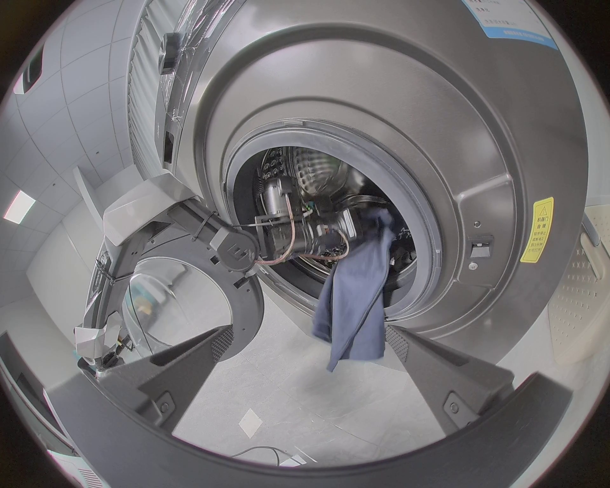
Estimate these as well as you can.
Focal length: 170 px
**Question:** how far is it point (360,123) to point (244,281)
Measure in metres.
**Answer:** 0.36 m

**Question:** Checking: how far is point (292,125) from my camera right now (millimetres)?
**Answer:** 117 mm

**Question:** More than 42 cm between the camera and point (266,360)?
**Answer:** Yes

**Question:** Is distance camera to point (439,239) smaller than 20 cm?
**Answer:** Yes

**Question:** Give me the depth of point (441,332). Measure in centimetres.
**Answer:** 17 cm

